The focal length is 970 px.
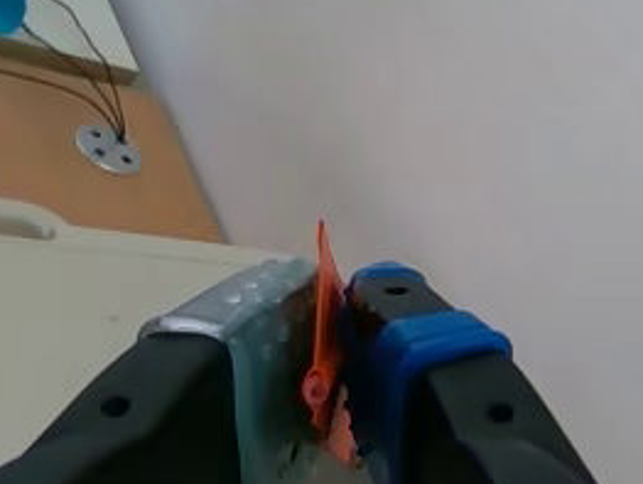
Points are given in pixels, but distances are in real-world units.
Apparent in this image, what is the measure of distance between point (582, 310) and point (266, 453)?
62.8 cm

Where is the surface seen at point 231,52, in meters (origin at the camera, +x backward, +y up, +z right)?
(-1.076, 0.206, -0.095)

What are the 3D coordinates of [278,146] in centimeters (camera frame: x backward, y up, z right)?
(-100.3, 9.7, -4.2)

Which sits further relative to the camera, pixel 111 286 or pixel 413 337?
pixel 111 286

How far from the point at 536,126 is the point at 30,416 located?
17.87 inches

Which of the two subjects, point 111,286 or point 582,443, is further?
point 582,443

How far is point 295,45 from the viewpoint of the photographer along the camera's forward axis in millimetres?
995

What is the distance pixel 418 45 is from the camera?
0.865 m

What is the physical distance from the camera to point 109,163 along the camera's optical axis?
102.4cm

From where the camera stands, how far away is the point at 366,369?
0.115 meters

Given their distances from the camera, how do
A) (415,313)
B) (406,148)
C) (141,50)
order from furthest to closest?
1. (141,50)
2. (406,148)
3. (415,313)

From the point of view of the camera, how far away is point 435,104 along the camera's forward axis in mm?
843

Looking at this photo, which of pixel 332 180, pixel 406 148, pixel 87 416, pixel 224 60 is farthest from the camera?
pixel 224 60

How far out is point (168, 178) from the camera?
3.489ft

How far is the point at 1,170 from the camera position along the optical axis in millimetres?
924

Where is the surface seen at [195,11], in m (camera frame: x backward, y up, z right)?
(-1.137, 0.265, -0.143)

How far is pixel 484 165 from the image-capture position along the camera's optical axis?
0.795 m

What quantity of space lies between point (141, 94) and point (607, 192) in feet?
2.059

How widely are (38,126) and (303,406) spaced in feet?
3.054

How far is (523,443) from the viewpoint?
83mm

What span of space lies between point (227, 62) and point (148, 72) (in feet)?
0.524

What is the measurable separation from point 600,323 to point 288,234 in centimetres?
37.4
